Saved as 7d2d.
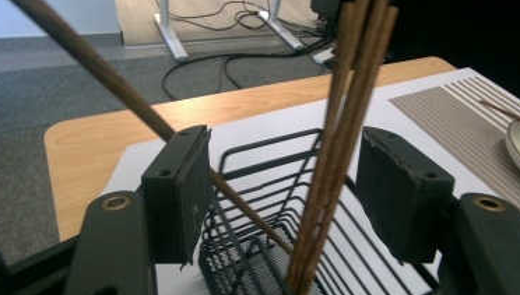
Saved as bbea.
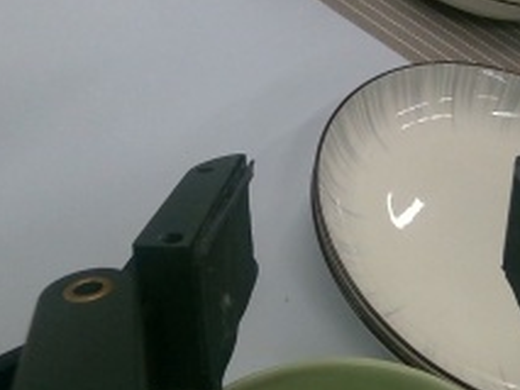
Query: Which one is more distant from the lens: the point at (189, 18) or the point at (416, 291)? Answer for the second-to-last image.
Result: point at (189, 18)
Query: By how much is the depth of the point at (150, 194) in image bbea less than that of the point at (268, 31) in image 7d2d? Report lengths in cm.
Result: 181.2
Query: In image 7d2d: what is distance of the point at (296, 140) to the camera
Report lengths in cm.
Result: 39.0
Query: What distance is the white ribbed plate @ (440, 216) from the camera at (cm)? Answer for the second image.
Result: 24.2
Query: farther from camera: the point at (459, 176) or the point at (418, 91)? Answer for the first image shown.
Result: point at (418, 91)
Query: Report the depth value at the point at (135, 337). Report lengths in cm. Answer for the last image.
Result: 6.8
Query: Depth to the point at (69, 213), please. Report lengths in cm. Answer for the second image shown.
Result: 24.2
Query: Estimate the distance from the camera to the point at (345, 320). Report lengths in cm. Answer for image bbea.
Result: 22.0
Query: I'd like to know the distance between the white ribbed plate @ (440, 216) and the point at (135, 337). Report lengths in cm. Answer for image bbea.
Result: 20.2
